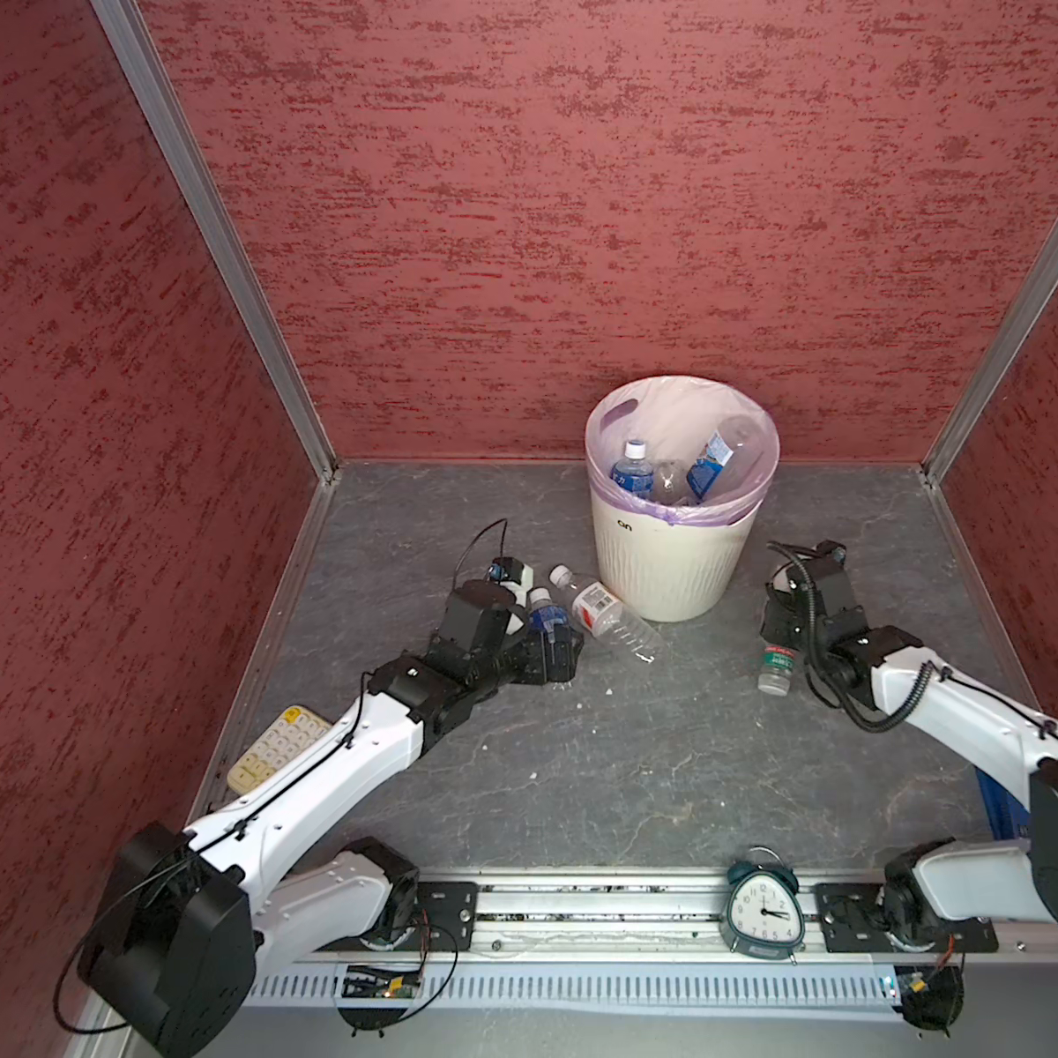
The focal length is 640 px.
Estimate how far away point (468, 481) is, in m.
1.22
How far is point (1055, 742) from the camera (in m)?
0.47
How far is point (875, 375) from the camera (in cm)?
110.8
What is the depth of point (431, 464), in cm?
124.6
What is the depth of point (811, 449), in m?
1.24
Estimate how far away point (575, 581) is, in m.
1.03
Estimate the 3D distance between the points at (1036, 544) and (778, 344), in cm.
50.9
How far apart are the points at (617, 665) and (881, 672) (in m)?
0.44
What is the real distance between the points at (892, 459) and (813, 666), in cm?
75.0
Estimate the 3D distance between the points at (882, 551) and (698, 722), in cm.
46.6
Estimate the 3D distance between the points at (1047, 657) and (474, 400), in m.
1.02
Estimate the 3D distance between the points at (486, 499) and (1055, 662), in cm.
95.6
